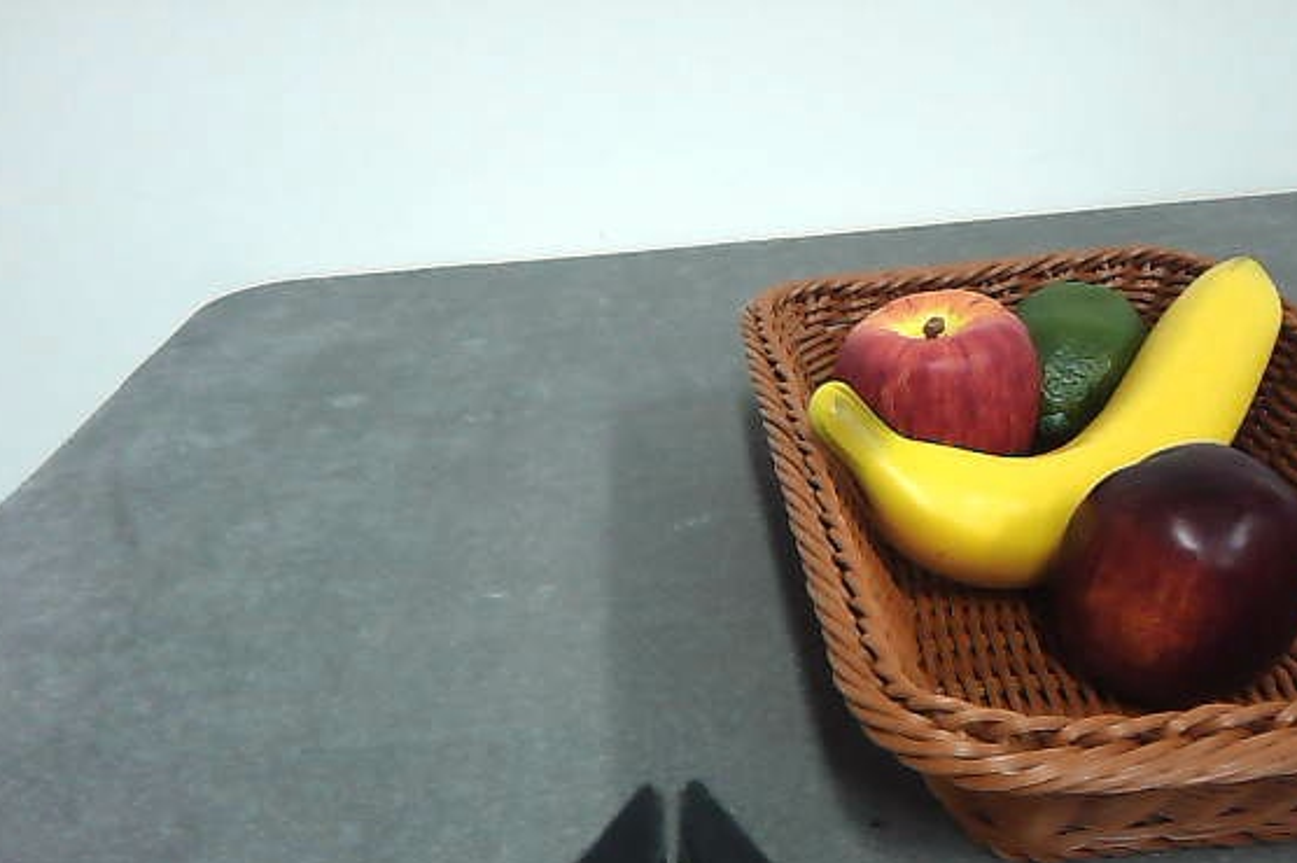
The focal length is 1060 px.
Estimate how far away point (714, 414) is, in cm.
49.2
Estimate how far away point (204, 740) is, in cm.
32.2
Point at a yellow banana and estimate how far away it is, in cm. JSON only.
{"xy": [978, 518], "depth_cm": 30.4}
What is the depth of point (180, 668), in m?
0.354
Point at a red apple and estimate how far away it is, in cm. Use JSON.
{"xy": [943, 362], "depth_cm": 33.8}
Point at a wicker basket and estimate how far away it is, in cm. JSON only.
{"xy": [1053, 770], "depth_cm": 20.5}
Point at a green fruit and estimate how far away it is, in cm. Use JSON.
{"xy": [1088, 332], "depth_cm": 38.5}
